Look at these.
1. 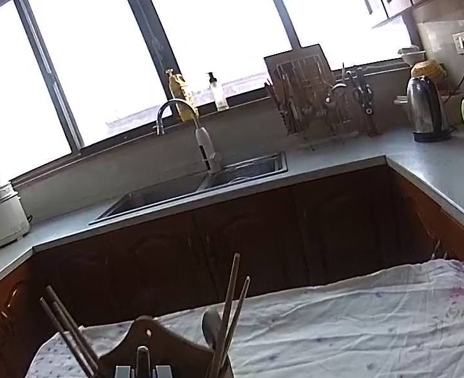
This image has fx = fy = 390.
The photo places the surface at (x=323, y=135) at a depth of 1.7 metres.
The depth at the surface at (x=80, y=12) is 2.0 metres.
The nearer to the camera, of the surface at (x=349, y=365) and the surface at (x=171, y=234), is the surface at (x=349, y=365).
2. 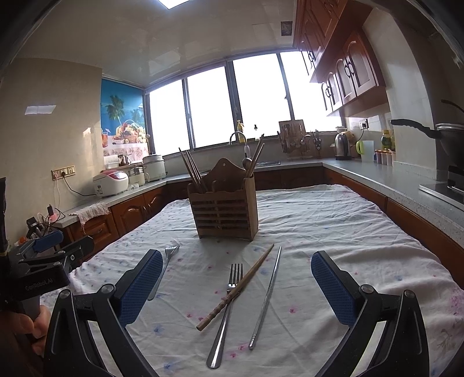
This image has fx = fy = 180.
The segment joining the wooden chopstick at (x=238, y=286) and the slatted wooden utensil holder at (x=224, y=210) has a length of 0.2 metres.
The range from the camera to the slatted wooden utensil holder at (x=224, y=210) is 0.4 metres.
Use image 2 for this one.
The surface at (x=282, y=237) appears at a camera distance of 0.4 metres.
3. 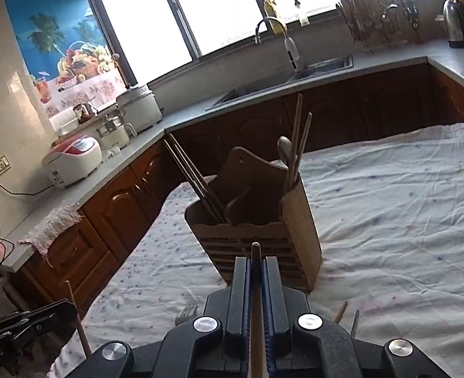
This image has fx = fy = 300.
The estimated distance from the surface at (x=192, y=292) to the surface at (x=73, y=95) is 2.0 metres.
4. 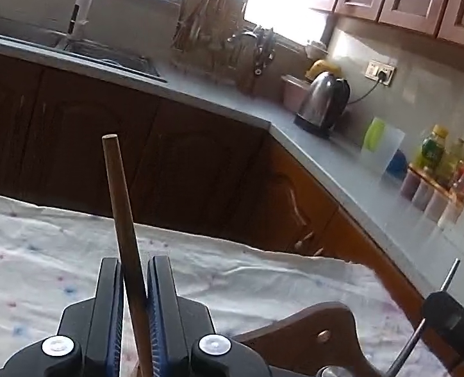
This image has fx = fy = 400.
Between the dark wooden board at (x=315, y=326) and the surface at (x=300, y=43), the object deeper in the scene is the surface at (x=300, y=43).
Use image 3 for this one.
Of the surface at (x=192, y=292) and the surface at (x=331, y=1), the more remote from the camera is the surface at (x=331, y=1).
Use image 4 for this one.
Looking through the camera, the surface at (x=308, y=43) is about 1.8 metres away.
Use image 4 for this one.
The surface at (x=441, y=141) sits 1.2 metres from the camera.
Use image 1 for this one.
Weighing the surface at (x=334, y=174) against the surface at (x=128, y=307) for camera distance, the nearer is the surface at (x=334, y=174).
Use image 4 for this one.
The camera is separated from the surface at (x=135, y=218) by 1.3 metres.
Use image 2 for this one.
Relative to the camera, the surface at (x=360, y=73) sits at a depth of 0.7 metres.
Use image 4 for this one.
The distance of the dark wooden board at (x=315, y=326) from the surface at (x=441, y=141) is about 1.2 metres.
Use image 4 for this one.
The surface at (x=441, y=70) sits 1.3 metres from the camera.
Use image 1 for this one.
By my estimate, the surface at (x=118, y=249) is 1.4 metres from the camera.
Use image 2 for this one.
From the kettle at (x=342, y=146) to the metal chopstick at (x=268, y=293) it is 1.4 metres.
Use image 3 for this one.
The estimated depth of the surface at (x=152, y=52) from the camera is 2.2 metres.
